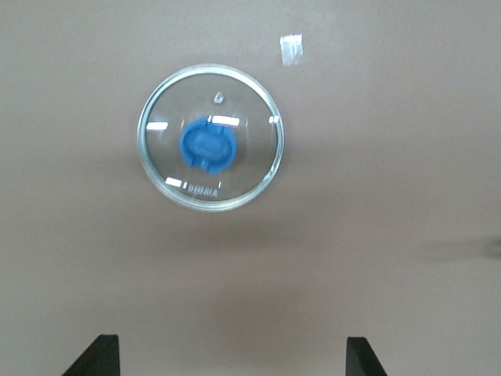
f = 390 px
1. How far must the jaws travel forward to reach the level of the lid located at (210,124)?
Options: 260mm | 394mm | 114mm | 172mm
260mm
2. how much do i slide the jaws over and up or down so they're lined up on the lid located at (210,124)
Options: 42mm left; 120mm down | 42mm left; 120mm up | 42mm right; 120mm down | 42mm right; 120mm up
42mm left; 120mm up
